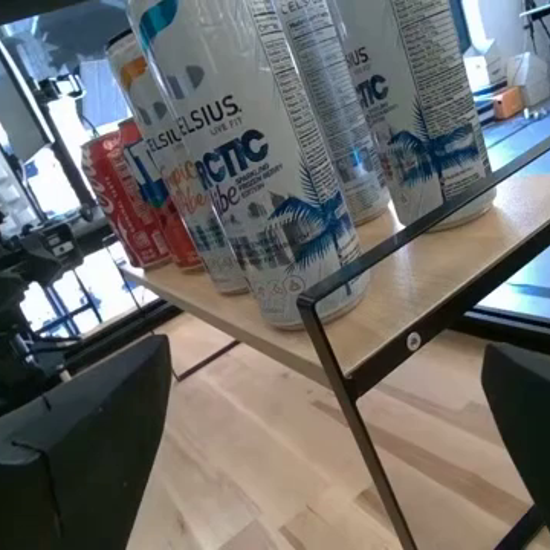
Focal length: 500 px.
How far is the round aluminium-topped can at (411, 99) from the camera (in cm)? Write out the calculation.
Actual size ≈ 6.0 cm
Edges: (366, 113), (468, 83)
Size in pixels = √((468 - 366)² + (113 - 83)²) = 106 px
Distance = focal length × actual size / size in pixels = 500 × 6.0 / 106 = 28.3 cm
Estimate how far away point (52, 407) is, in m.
0.07
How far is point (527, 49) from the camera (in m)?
4.96
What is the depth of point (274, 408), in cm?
44.3
